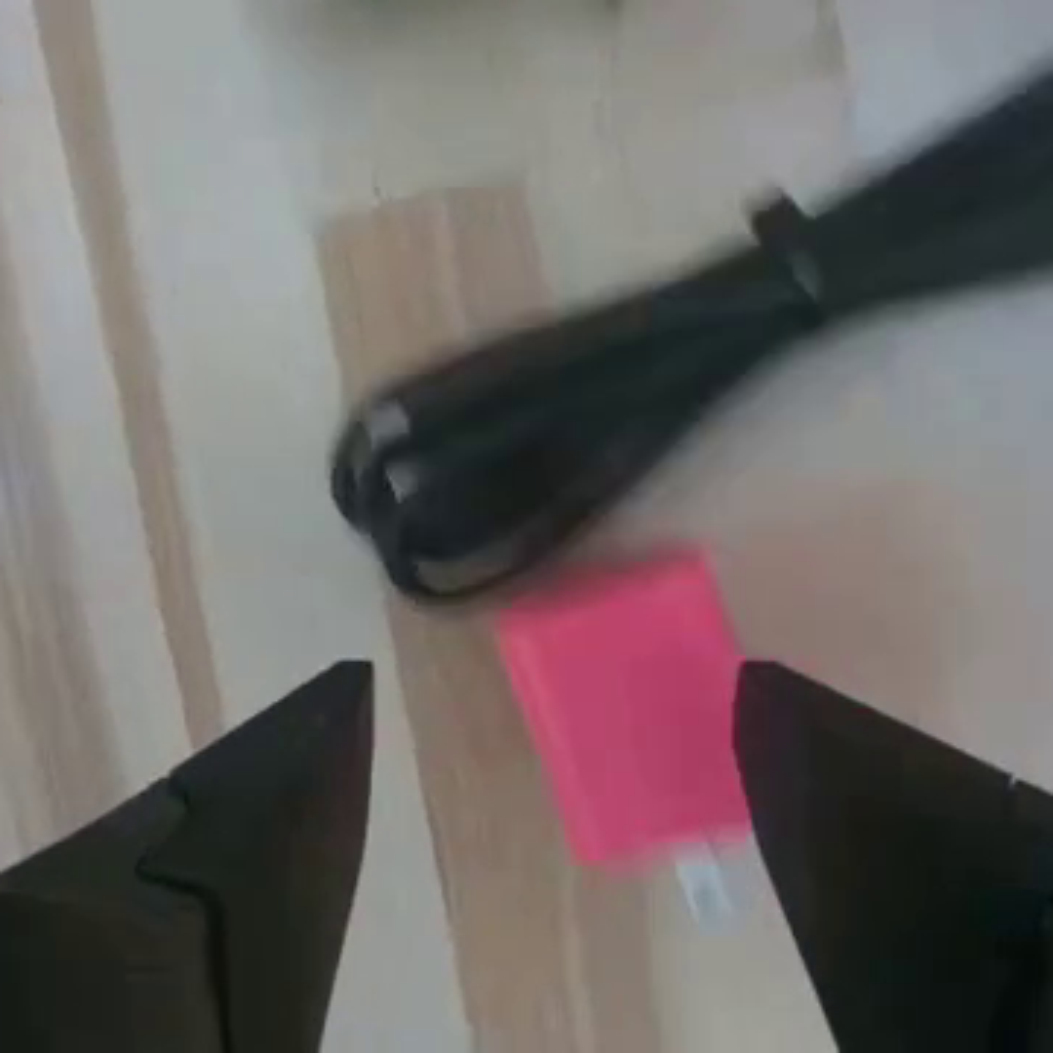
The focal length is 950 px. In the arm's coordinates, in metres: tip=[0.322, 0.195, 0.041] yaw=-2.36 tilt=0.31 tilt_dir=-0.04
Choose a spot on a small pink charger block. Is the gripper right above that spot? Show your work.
Small pink charger block: at (618, 644)
Spot straight below the gripper: (579, 647)
Gap right in the picture ≈ 0.006 m
Gap up in the picture ≈ 0.000 m
Picture right, in the arm's axes = (cos(yaw), sin(yaw)) = (cos(-2.36), sin(-2.36)) = (-0.710, -0.704)
Picture up, in the arm's axes = (-sin(yaw), cos(yaw)) = (0.704, -0.710)
Move = gap right * picture right + gap up * picture up = 0.006 * (-0.710, -0.704) + 0.000 * (0.704, -0.710) = (-0.004, -0.004) m
Goal = tip + move = (0.322, 0.195) + (-0.004, -0.004) = (0.318, 0.191) m
Distance to move = sqrt((-0.004)^2 + (-0.004)^2) = 0.006 m
Lined up (within 0.02 m)? 0.006 < 0.02, so yes
